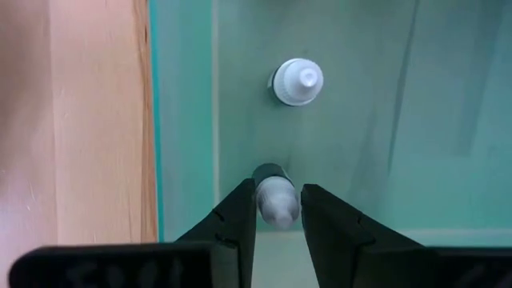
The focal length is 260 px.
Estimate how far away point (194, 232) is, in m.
0.06
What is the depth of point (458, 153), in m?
0.14
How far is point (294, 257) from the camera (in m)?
0.15
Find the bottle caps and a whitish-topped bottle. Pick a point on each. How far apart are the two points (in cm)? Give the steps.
Bottle caps: at (298, 82), depth: about 8.7 cm
Whitish-topped bottle: at (277, 198), depth: about 10.1 cm
Offset in the image plane: about 4.2 cm
Depth offset = 10.1 - 8.7 = 1.4 cm
Distance = sqrt(offset in the image plane^2 + depth offset^2) = sqrt(4.2^2 + 1.4^2) = 4.4 cm
